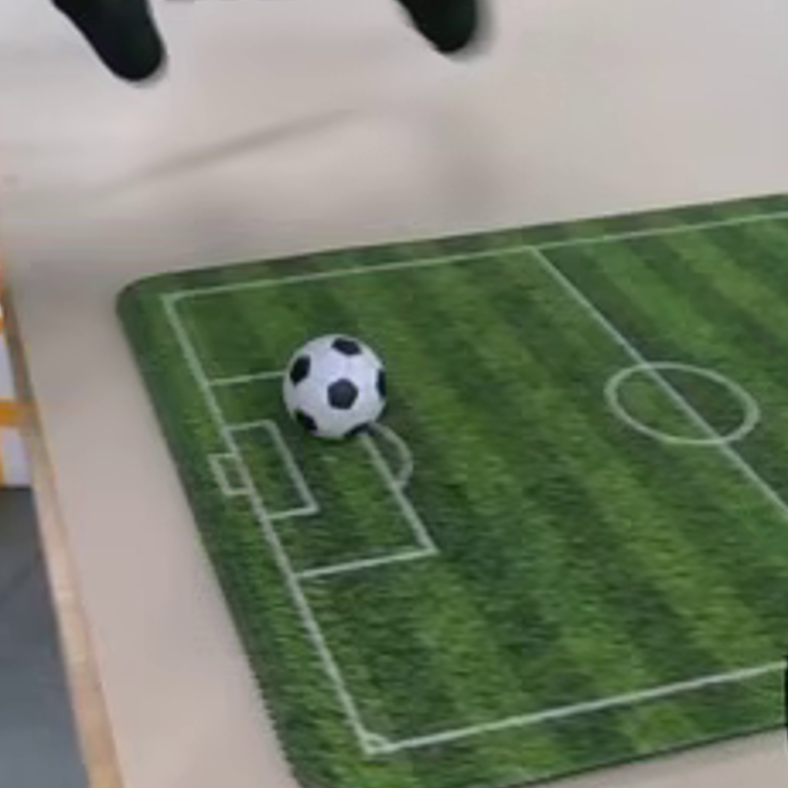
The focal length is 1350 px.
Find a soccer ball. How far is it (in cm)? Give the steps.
Location: (339, 380)
Opposite edges: (334, 336), (334, 438)
Apparent span = 438 - 336 = 102 px
Physical span ≈ 2.3 cm
Distance from the camera = focal length × physical span / apparent span = 1350 × 2.3 / 102 = 30.4 cm
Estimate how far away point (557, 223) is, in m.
0.395
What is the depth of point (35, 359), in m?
0.339
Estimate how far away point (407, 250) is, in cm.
38.1
